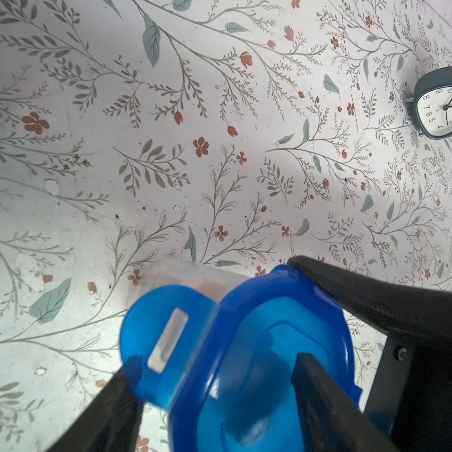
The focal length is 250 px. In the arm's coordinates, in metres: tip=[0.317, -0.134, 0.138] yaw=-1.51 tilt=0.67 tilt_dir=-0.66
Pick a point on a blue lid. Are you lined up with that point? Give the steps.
Blue lid: at (225, 390)
Where the gripper would land, going straight down: (226, 367)
Error right in the picture ~ 0.000 m
Error up in the picture ~ -0.007 m
Picture right, in the arm's axes = (cos(yaw), sin(yaw)) = (cos(-1.51), sin(-1.51)) = (0.061, -0.998)
Picture up, in the arm's axes = (-sin(yaw), cos(yaw)) = (0.998, 0.061)
Move = error right * picture right + error up * picture up = 0.000 * (0.061, -0.998) + (-0.007) * (0.998, 0.061) = (-0.007, 0.000) m
Goal = tip + move = (0.317, -0.134) + (-0.007, 0.000) = (0.310, -0.134) m
Length of the move = sqrt((-0.007)**2 + 0.000**2) = 0.007 m
Lined up (within 0.02 m)? 0.007 < 0.02, so yes
